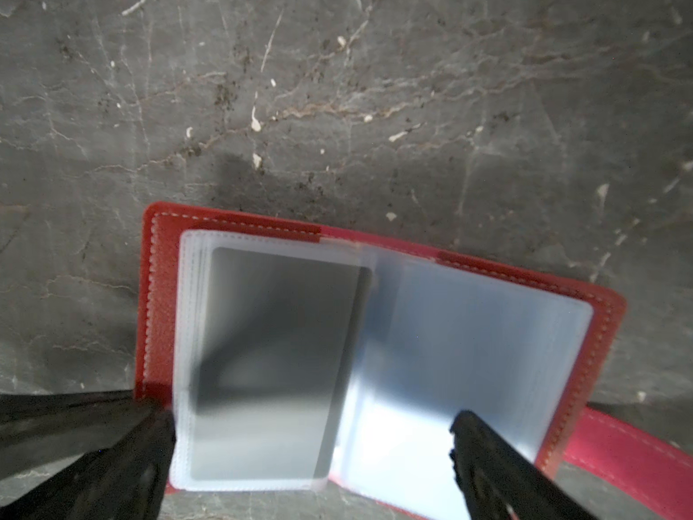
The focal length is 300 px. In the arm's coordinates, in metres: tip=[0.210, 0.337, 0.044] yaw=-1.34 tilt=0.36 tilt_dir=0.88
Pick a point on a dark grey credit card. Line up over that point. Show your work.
Dark grey credit card: at (276, 356)
Spot straight below the gripper: (321, 393)
Error right in the picture: about -0.015 m
Error up in the picture: about 0.015 m
Picture right, in the arm's axes = (cos(yaw), sin(yaw)) = (cos(-1.34), sin(-1.34)) = (0.229, -0.973)
Picture up, in the arm's axes = (-sin(yaw), cos(yaw)) = (0.973, 0.229)
Move = error right * picture right + error up * picture up = -0.015 * (0.229, -0.973) + 0.015 * (0.973, 0.229) = (0.011, 0.018) m
New position = tip + move = (0.210, 0.337) + (0.011, 0.018) = (0.221, 0.355) m
Distance to move = sqrt(0.011^2 + 0.018^2) = 0.021 m
Lined up before moving (within 0.02 m)? 0.021 >= 0.02, so no
